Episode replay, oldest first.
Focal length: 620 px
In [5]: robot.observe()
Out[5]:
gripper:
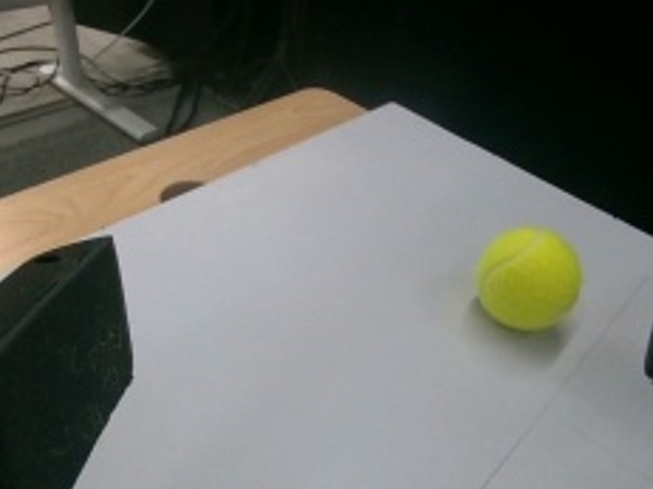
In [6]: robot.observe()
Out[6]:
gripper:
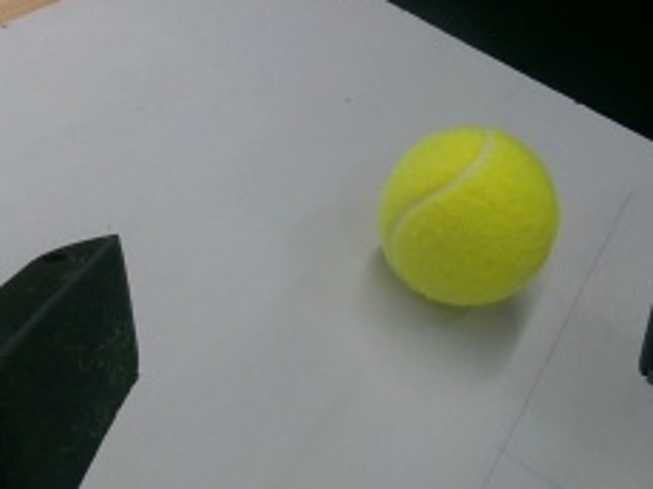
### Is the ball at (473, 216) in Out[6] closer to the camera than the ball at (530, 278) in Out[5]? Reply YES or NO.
YES

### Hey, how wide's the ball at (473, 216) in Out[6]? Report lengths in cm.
6.3 centimetres

